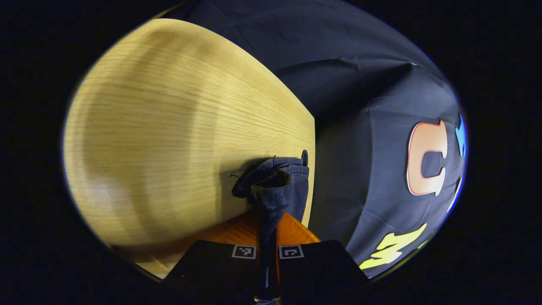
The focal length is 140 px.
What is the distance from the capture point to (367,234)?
1.010 ft

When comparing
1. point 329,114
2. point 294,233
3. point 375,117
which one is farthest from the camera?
point 329,114

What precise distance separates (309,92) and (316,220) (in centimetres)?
54.0

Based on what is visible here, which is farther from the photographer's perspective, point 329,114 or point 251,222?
point 329,114

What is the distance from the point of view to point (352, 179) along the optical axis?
0.361m

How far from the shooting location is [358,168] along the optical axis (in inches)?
13.87

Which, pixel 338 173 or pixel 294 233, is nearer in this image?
pixel 294 233

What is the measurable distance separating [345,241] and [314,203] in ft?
0.735

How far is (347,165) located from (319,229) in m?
0.287

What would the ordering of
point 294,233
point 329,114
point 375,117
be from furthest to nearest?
point 329,114
point 375,117
point 294,233

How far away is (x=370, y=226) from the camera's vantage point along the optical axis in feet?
1.010

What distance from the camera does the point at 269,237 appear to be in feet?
0.264

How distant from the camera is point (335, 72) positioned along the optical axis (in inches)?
14.84

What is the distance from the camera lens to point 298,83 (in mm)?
463

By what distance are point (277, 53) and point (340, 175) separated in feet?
1.848

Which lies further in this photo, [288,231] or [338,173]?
[338,173]

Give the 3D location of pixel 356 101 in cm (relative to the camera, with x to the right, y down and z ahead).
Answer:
(28.3, -20.0, 35.3)

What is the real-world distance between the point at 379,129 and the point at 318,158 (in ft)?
0.772

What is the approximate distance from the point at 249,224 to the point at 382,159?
0.418m

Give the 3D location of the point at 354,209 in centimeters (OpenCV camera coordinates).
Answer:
(27.3, 20.5, 35.1)

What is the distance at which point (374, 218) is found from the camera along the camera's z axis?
30.6cm

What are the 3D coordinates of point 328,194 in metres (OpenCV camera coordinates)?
(0.191, 0.150, 0.406)

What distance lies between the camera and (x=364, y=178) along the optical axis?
1.113 feet
